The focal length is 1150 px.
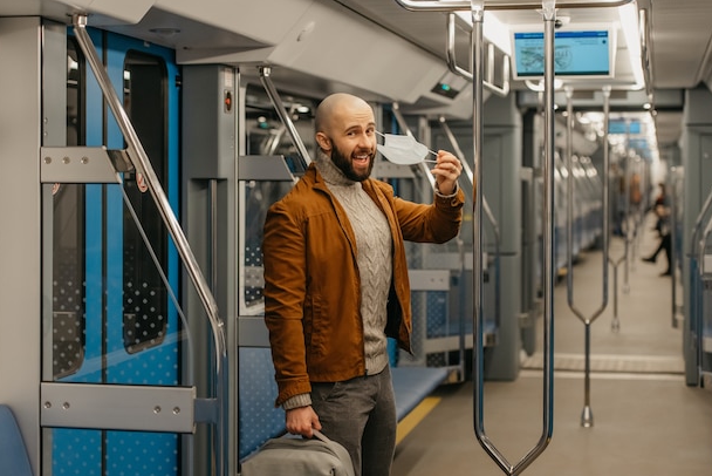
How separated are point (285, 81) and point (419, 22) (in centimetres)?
75

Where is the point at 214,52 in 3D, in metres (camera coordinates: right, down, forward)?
(-0.59, -0.78, 4.85)

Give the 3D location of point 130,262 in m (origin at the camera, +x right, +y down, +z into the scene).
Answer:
(-0.86, 0.09, 4.39)

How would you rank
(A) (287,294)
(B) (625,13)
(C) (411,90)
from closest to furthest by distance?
(A) (287,294), (B) (625,13), (C) (411,90)

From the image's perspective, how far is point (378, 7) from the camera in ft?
17.3

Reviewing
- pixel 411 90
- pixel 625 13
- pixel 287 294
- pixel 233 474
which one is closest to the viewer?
pixel 287 294

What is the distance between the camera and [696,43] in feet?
22.3

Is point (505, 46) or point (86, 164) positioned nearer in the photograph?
point (86, 164)

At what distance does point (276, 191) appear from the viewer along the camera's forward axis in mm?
6467

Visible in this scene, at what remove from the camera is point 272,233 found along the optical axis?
3438 millimetres

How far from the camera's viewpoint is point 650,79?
277 inches

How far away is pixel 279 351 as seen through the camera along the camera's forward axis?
335cm

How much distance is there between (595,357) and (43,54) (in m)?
8.79

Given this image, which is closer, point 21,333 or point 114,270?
point 21,333

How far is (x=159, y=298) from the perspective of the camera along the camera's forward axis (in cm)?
412

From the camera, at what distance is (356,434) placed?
137 inches

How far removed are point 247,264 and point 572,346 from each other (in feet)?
24.2

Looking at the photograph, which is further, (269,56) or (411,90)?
(411,90)

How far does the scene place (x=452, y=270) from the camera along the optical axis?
801cm

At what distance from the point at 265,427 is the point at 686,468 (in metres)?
2.64

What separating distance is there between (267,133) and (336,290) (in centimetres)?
305

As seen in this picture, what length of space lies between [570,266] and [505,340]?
234cm

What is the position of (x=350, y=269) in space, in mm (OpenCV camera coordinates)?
(-16, 93, 3437)
